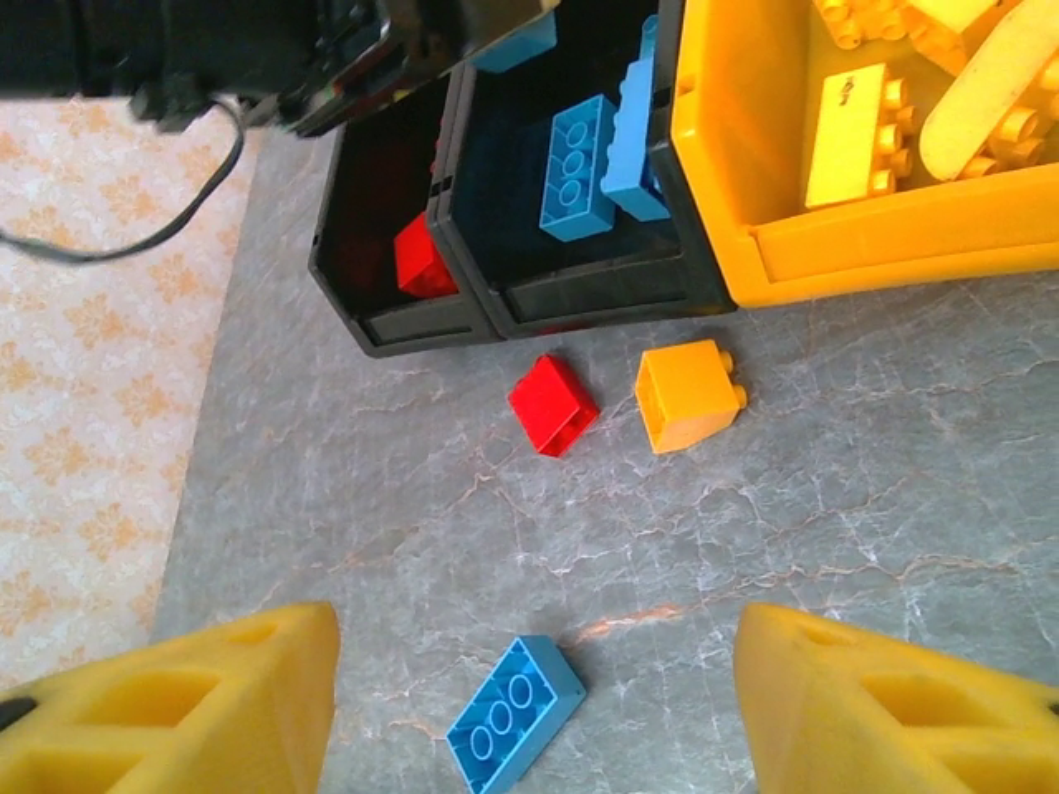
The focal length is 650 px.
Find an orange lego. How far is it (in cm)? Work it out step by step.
Pixel: (689, 394)
Opposite edges: (674, 345), (705, 439)
Span in pixels = sqrt((705 - 674)^2 + (439 - 345)^2) = 99 px
Real span ≈ 3.9 cm
Depth = focal length * real span / span in pixels = 650 * 3.9 / 99 = 25.6 cm
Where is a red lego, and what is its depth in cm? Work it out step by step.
Pixel: (555, 402)
Opposite edges: (527, 372), (576, 440)
Span in pixels = sqrt((576 - 527)^2 + (440 - 372)^2) = 84 px
Real span ≈ 4.2 cm
Depth = focal length * real span / span in pixels = 650 * 4.2 / 84 = 32.5 cm
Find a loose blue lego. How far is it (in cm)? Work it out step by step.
Pixel: (515, 712)
Opposite edges: (477, 690), (546, 743)
Span in pixels = sqrt((546 - 477)^2 + (743 - 690)^2) = 87 px
Real span ≈ 3.7 cm
Depth = focal length * real span / span in pixels = 650 * 3.7 / 87 = 27.6 cm
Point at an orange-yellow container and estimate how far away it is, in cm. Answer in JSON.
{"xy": [894, 248], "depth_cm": 19.0}
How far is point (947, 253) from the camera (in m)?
0.183
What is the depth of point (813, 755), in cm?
7.0
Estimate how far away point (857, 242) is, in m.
0.195
